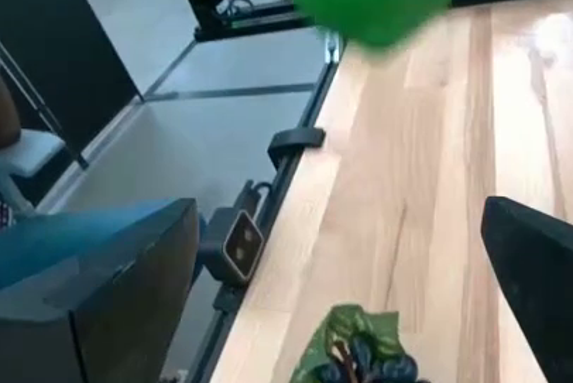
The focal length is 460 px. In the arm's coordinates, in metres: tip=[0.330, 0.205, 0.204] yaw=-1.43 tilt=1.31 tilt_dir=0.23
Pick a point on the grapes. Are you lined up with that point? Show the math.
Grapes: pixel (357, 358)
Spot straight below the gripper: below the picture
Error right in the picture ≈ -0.032 m
Error up in the picture ≈ 0.055 m
Picture right, in the arm's axes = (cos(yaw), sin(yaw)) = (cos(-1.43), sin(-1.43)) = (0.140, -0.990)
Picture up, in the arm's axes = (-sin(yaw), cos(yaw)) = (0.990, 0.140)
Move = error right × picture right + error up × picture up = -0.032 × (0.140, -0.990) + 0.055 × (0.990, 0.140) = (0.050, 0.039) m
New position = tip + move = (0.330, 0.205) + (0.050, 0.039) = (0.380, 0.244) m
Distance to move = √(0.050² + 0.039²) = 0.063 m
Lined up (within 0.02 m)? 0.063 ≥ 0.02, so no
